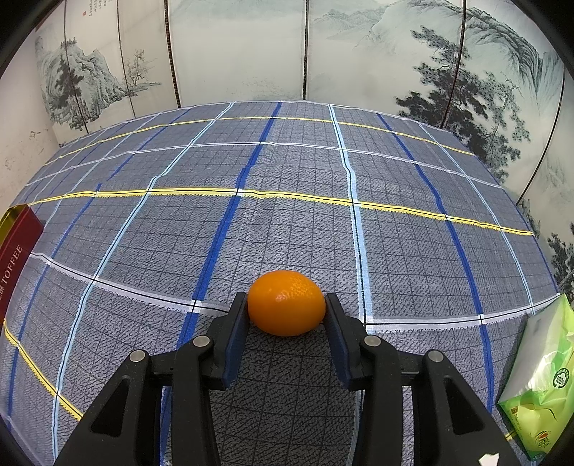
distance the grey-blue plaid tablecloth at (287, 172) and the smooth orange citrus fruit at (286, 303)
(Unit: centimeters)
15.3 centimeters
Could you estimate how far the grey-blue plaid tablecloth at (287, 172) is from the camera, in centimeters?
21.3 centimeters
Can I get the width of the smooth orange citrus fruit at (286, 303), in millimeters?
37 millimeters
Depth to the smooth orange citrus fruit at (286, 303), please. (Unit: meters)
0.097 meters
